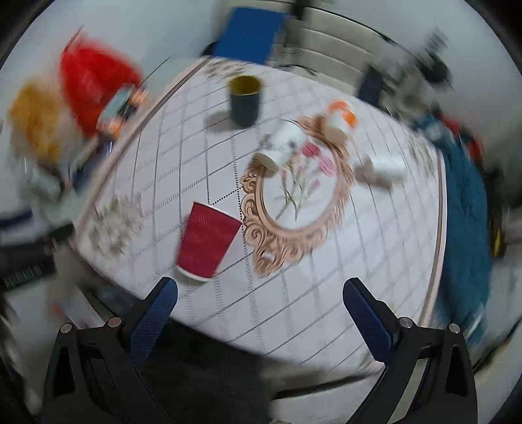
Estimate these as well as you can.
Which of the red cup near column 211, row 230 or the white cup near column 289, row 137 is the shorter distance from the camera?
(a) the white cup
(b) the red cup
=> (b)
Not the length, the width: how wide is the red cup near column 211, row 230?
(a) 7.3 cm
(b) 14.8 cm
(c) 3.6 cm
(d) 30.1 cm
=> (a)
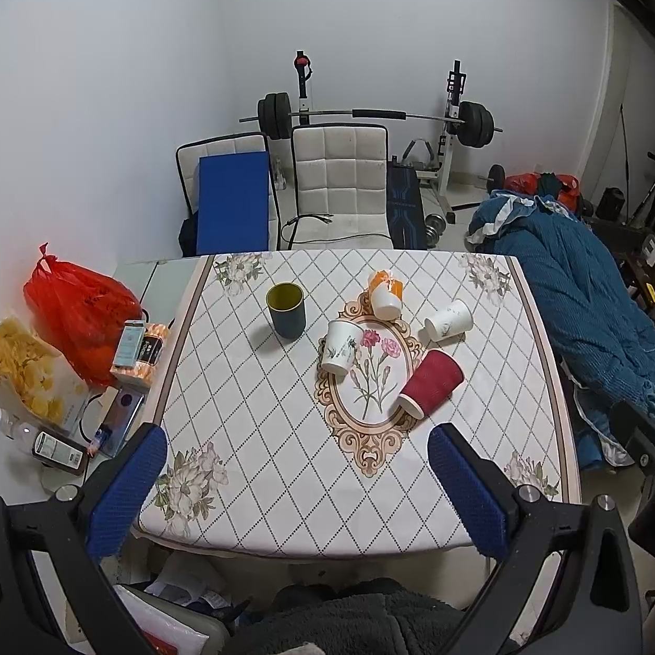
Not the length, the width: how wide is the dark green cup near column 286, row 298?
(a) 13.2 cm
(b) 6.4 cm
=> (b)
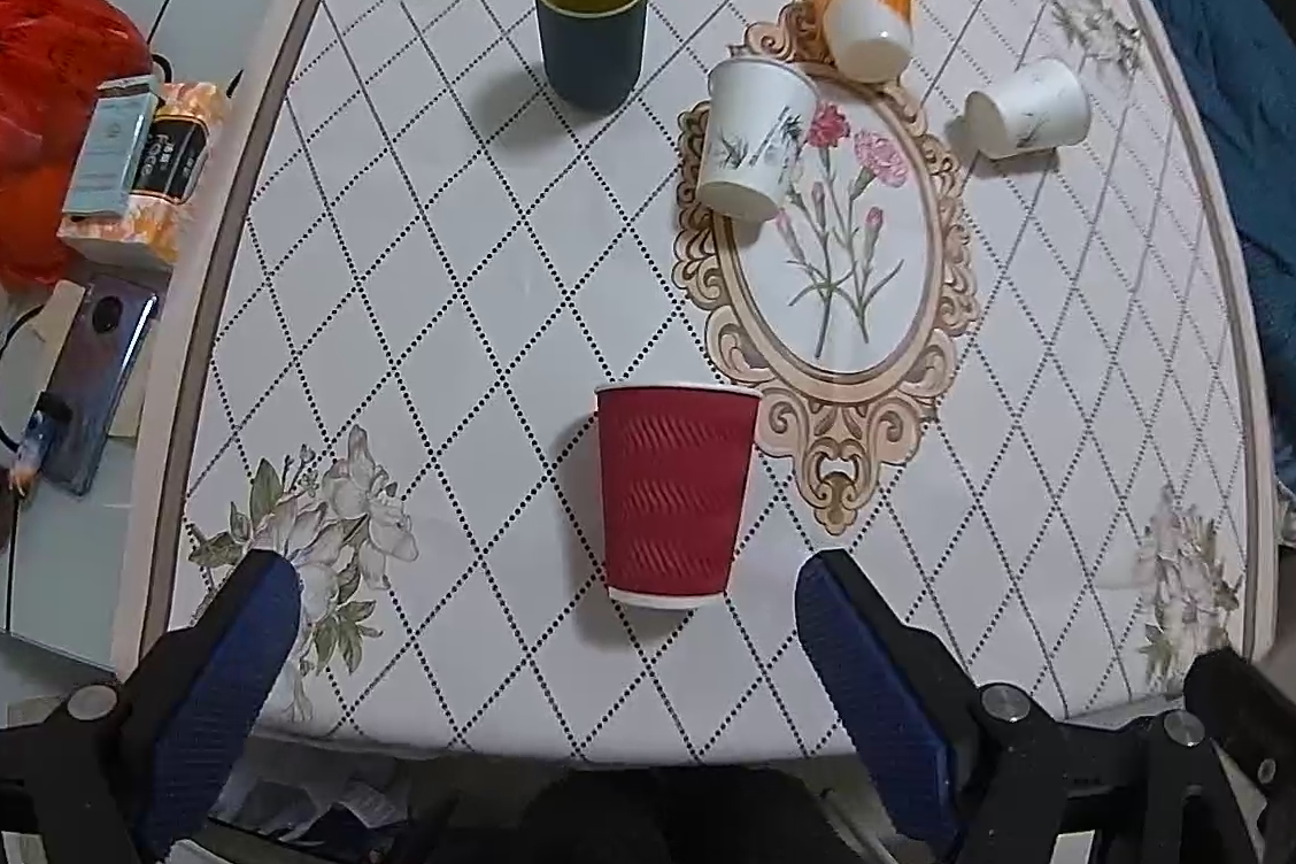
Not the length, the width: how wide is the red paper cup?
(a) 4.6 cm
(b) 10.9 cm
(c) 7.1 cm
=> (c)
